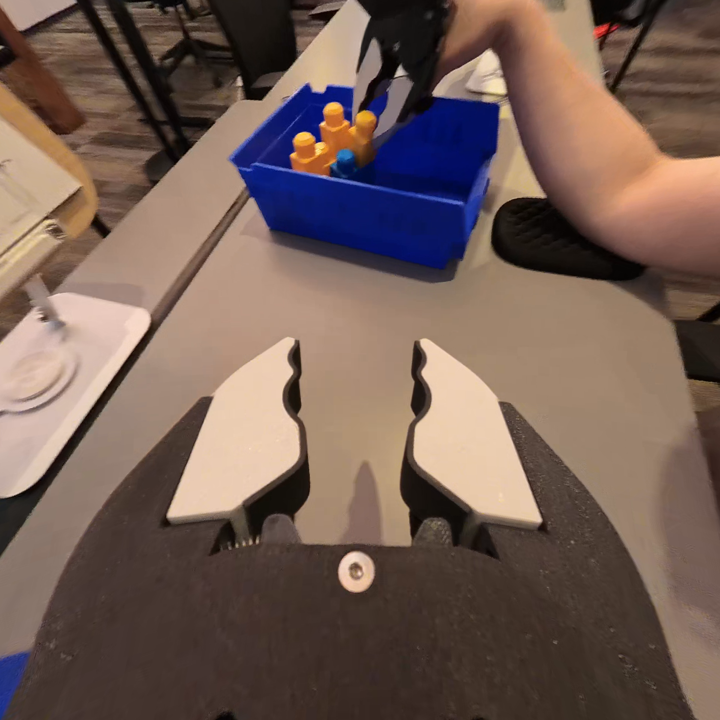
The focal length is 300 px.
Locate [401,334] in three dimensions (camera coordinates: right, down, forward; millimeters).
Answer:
(48, -30, 349)

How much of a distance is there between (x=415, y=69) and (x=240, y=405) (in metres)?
0.427

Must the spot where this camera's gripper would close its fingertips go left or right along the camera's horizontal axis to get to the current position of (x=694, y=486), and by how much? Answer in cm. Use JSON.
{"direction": "right", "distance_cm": 28.8}

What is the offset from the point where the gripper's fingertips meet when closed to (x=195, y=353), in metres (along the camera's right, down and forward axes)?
(-0.189, 0.000, 0.206)

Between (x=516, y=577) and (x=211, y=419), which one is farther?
(x=211, y=419)

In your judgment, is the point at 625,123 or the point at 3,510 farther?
the point at 625,123

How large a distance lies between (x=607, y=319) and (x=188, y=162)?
69.7cm

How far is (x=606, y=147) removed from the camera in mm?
334

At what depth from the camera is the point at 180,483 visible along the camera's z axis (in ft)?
0.218

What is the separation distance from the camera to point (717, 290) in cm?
121.2

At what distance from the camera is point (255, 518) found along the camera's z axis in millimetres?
65

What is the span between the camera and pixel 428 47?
313 millimetres

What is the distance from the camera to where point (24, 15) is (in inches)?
121.98

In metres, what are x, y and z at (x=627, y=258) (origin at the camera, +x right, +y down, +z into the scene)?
(0.316, -0.120, 0.357)

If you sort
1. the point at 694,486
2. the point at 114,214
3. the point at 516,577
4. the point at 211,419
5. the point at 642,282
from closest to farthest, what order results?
the point at 516,577 → the point at 211,419 → the point at 694,486 → the point at 642,282 → the point at 114,214

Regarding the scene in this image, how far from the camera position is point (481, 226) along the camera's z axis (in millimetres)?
430

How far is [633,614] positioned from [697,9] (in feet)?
15.507

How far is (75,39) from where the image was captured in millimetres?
3090

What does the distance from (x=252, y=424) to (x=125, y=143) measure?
287.4 cm

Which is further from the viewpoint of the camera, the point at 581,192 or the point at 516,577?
the point at 581,192

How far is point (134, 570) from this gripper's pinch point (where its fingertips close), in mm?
109

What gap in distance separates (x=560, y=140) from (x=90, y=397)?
0.597 m

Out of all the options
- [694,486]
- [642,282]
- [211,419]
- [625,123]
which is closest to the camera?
[211,419]

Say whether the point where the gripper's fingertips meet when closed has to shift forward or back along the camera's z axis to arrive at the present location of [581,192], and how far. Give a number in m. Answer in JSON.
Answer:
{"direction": "forward", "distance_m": 0.214}

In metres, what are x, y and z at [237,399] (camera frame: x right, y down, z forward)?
(-0.037, 0.012, 0.091)

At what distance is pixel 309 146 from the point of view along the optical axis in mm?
379

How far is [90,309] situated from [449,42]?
0.535 metres
